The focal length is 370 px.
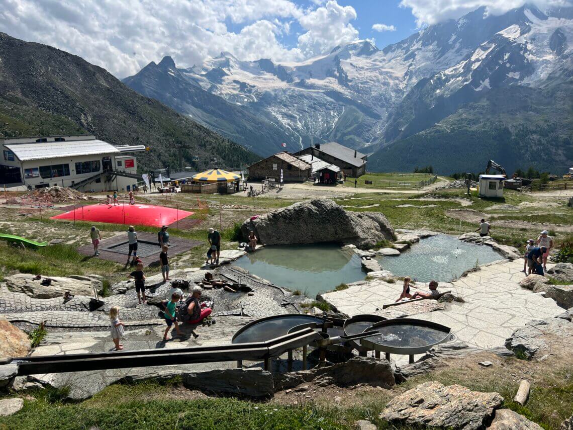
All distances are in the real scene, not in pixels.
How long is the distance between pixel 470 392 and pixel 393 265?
15.0 metres

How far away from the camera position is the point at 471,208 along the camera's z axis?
3750 cm

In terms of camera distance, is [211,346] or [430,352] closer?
[211,346]

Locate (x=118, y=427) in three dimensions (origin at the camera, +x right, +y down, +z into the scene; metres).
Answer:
(-2.63, 3.34, 5.75)

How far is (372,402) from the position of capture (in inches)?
269

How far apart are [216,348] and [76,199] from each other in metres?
35.3

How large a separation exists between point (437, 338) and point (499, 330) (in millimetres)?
2803

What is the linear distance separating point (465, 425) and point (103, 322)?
10937 millimetres

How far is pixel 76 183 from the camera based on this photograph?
62312 mm

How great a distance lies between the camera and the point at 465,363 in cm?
827

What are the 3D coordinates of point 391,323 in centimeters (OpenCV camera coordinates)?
(301, 310, 1047)

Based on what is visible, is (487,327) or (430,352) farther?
(487,327)

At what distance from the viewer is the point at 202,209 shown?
32969 millimetres

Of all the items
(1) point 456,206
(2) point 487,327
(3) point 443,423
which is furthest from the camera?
(1) point 456,206

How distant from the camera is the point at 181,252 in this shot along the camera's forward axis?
20938mm

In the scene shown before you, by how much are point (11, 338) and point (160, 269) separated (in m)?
9.23

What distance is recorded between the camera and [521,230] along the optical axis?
92.7ft

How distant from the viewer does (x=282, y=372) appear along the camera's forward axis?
8.17 metres

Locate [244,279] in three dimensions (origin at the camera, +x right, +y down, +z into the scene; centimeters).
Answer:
(-196, 297, 1691)

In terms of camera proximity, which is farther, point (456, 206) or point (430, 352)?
point (456, 206)

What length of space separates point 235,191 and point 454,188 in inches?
1310

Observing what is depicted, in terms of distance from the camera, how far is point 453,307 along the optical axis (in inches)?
514

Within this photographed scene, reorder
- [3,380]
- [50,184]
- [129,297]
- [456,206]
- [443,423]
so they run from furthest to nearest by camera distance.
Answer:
1. [50,184]
2. [456,206]
3. [129,297]
4. [3,380]
5. [443,423]
